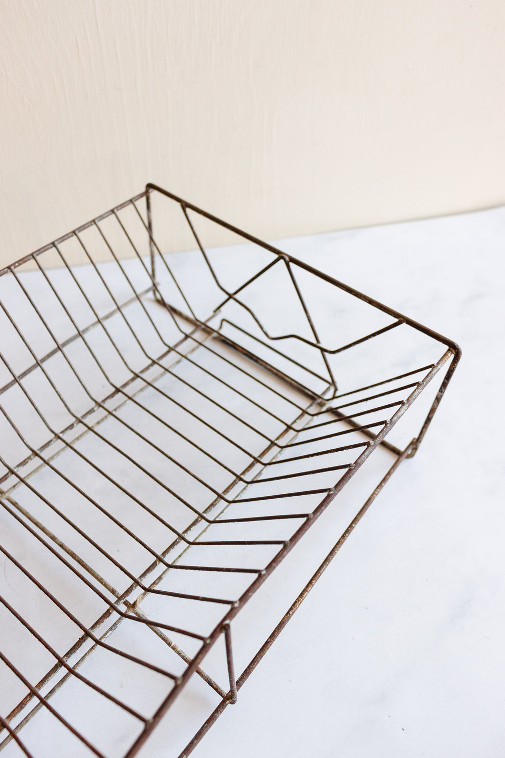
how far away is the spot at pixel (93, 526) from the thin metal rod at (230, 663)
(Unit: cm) ~27.8 cm.
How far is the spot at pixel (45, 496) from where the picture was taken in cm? ~111.2 cm.
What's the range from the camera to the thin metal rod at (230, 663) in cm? ~87.1 cm.
